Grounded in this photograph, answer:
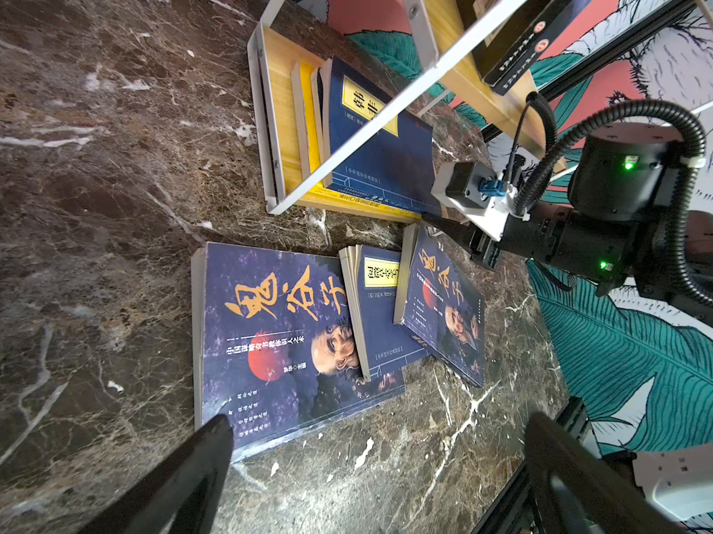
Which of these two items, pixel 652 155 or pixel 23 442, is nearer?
pixel 23 442

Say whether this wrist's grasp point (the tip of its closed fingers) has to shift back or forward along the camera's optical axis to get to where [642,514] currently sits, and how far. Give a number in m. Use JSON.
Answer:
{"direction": "back", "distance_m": 0.040}

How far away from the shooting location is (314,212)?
352 millimetres

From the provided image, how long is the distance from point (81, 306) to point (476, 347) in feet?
1.498

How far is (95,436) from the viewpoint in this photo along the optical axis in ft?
0.634

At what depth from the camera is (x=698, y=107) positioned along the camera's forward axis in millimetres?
559

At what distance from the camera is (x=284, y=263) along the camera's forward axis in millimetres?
275

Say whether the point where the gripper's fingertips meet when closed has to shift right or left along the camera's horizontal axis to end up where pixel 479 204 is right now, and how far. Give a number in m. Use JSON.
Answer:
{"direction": "right", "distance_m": 0.107}

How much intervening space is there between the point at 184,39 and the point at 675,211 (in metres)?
0.459

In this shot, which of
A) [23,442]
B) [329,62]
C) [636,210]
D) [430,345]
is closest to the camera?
[23,442]

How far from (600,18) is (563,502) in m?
0.889

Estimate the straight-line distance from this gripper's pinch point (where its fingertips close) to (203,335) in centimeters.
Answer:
16.8

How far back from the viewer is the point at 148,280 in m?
0.231

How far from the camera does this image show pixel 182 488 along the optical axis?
77mm

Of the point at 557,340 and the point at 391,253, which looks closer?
the point at 391,253

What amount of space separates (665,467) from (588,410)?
0.392 meters

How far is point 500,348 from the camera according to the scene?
54.5cm

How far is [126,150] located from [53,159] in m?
0.043

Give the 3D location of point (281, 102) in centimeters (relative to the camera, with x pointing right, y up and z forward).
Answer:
(-7.7, 16.2, 31.6)

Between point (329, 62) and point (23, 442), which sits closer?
point (23, 442)

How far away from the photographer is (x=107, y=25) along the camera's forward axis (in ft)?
0.863

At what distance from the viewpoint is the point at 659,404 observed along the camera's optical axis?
0.626 m

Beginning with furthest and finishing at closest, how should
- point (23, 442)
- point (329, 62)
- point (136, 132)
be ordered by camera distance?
point (329, 62) → point (136, 132) → point (23, 442)

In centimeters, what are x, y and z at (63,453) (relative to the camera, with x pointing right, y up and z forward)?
(-16.4, -9.8, 18.4)

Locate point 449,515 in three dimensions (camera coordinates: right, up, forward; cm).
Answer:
(10.9, -26.8, 34.8)

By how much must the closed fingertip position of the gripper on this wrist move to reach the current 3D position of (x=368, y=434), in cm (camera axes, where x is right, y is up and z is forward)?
(0.8, -11.0, 21.5)

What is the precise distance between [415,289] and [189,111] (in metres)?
0.296
